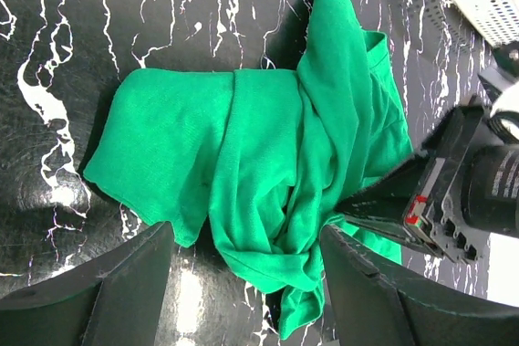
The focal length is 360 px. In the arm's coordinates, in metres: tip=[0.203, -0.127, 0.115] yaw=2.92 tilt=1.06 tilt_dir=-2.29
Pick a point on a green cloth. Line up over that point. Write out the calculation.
Green cloth: pixel (256, 150)
Where the gripper would land: (140, 219)
Offset right in the picture: about 0.062 m
Offset up in the picture: about 0.048 m
Picture right, in the arm's axes = (cos(yaw), sin(yaw)) = (cos(2.92), sin(2.92)) = (-0.976, 0.220)
Picture up, in the arm's axes = (-sin(yaw), cos(yaw)) = (-0.220, -0.976)
Move = offset right * picture right + offset up * picture up = 0.062 * (-0.976, 0.220) + 0.048 * (-0.220, -0.976) = (-0.071, -0.033) m
Goal = tip + move = (0.203, -0.127) + (-0.071, -0.033) = (0.132, -0.160) m
Length of the move = sqrt((-0.071)^2 + (-0.033)^2) = 0.078 m
Lined up before the move (within 0.02 m)? 0.078 >= 0.02, so no
